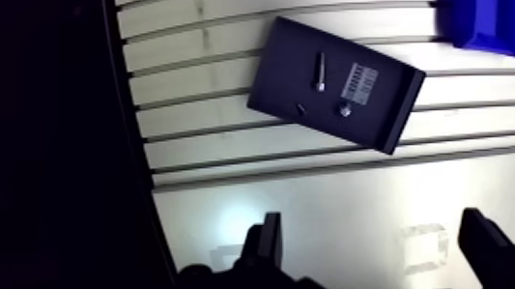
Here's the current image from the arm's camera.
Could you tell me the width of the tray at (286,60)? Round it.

13 cm.

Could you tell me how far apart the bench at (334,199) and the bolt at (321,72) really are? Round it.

19 cm.

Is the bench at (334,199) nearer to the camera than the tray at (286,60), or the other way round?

The tray.

